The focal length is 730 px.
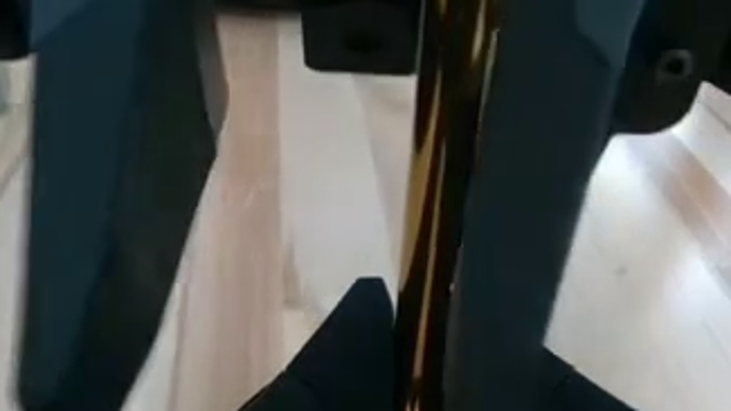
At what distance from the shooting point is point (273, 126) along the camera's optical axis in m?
0.366

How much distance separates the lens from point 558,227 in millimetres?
61

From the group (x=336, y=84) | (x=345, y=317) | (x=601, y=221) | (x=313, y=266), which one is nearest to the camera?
(x=345, y=317)

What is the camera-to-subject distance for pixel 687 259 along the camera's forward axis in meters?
0.319

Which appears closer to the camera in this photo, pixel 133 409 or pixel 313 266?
pixel 133 409

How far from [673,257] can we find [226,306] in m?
0.192

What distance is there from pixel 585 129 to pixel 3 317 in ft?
0.754

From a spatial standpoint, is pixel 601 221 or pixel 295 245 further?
pixel 601 221

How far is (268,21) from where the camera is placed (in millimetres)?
486

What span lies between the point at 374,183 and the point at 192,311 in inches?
4.53

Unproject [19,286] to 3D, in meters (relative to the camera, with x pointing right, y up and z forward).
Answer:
(-0.122, -0.028, 0.251)

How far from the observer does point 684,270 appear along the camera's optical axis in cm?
31.0

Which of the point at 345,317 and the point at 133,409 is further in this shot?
the point at 133,409

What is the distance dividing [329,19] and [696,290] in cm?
24.3

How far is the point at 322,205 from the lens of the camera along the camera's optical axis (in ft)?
1.035

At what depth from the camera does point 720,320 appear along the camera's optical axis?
28.7 cm

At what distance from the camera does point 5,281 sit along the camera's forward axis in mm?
252

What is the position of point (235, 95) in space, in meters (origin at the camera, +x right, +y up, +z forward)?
(-0.070, 0.059, 0.389)

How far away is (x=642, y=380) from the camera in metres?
0.254

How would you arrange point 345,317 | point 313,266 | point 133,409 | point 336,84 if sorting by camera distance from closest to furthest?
point 345,317, point 133,409, point 313,266, point 336,84

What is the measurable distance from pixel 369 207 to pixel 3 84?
195mm

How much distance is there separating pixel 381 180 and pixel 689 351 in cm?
14.6

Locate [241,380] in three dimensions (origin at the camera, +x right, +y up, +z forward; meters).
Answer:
(-0.039, -0.055, 0.230)
